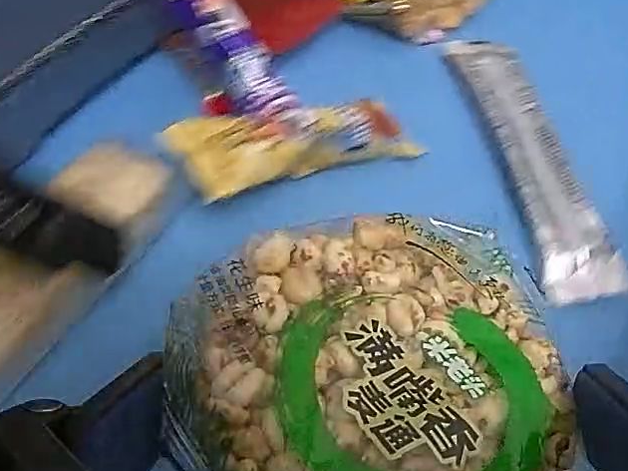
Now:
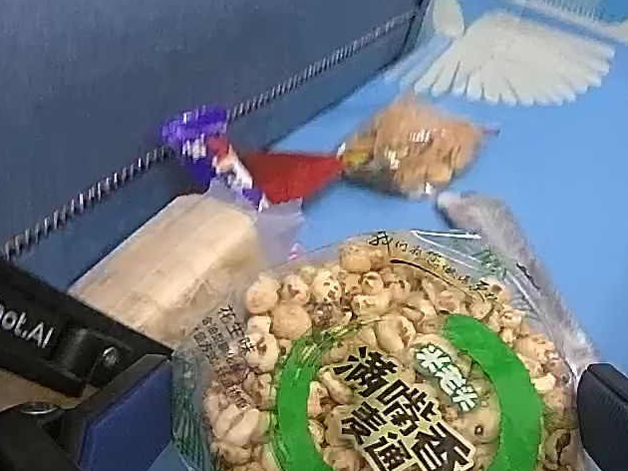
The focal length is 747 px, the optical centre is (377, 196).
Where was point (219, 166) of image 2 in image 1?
[210, 6]
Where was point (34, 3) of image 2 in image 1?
out of view
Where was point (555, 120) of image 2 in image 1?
out of view
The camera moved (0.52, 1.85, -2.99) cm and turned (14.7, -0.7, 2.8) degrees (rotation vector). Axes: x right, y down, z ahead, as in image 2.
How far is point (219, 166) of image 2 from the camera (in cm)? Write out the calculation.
Same point in image 1: (210, 6)
Lens distortion: too large to triangulate
Depth ≈ 35.7 cm
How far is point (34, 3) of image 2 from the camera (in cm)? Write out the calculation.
Same point in image 1: out of view, so can't triangulate
Depth ≈ 29.2 cm
